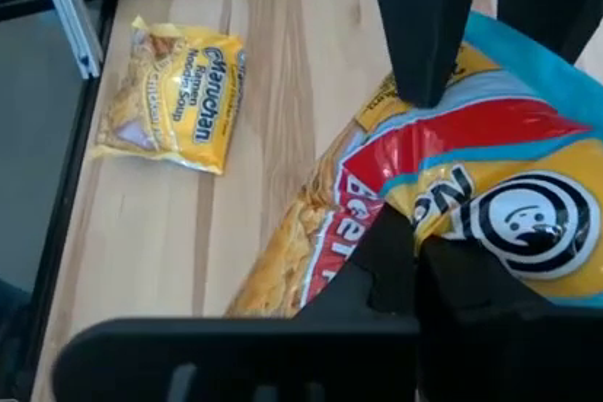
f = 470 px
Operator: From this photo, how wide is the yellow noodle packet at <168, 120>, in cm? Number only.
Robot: 10.4
